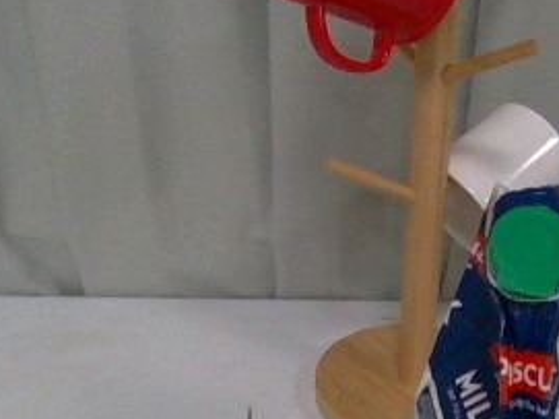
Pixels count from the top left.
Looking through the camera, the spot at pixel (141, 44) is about 519 mm away.
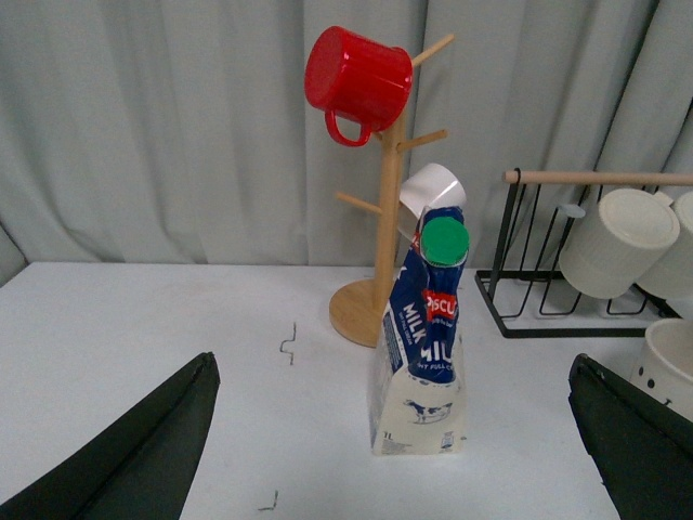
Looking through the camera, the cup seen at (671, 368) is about 338 mm away.
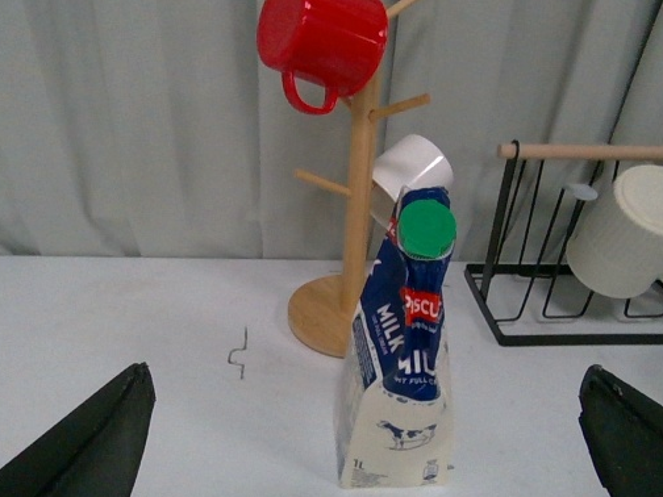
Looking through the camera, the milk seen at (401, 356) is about 259 mm away.
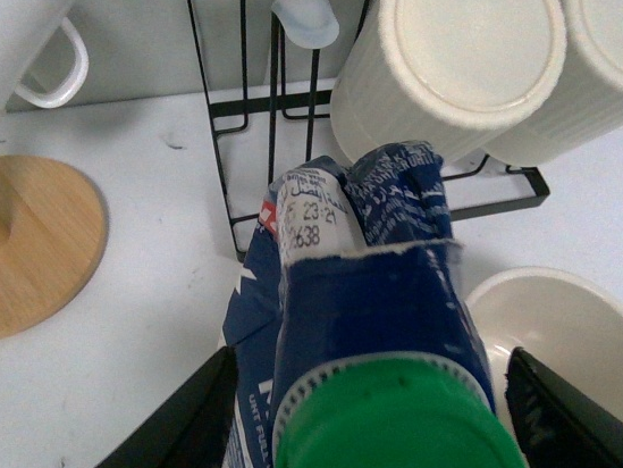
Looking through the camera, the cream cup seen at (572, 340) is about 222 mm away.
